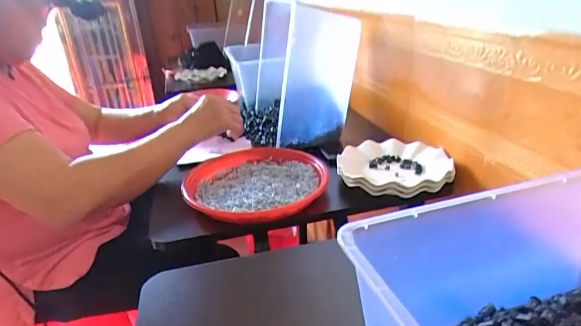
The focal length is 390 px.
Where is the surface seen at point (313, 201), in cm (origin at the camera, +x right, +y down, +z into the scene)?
(3.5, 5.8, 59.7)

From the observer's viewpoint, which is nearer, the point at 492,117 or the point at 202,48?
the point at 492,117

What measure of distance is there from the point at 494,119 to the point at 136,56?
1920 mm

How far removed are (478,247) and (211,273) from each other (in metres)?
0.302

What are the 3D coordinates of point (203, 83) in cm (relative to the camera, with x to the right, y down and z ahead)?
(-31.0, -28.3, 139.5)

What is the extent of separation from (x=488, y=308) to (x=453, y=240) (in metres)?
0.089

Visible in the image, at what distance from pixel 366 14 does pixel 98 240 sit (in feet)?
2.367

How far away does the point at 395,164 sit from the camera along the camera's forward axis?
0.709m

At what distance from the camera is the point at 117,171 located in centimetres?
67.4

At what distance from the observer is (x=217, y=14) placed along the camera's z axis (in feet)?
6.157

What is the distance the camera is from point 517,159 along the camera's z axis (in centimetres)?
61.3

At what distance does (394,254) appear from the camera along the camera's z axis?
334 millimetres

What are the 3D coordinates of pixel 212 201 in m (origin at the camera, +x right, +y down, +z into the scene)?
(-0.125, 0.062, 0.632)

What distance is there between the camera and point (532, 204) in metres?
0.358

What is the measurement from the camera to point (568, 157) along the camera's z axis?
464 millimetres

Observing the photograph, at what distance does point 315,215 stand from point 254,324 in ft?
0.610

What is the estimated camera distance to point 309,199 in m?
0.596

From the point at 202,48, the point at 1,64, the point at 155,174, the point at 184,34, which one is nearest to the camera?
the point at 155,174

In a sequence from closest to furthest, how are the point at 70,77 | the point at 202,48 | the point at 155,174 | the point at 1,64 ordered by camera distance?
the point at 155,174, the point at 1,64, the point at 202,48, the point at 70,77

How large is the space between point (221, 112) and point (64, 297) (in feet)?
1.542

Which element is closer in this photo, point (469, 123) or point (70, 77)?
point (469, 123)

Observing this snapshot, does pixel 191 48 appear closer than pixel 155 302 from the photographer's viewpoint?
No

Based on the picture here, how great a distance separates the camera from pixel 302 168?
2.358 ft
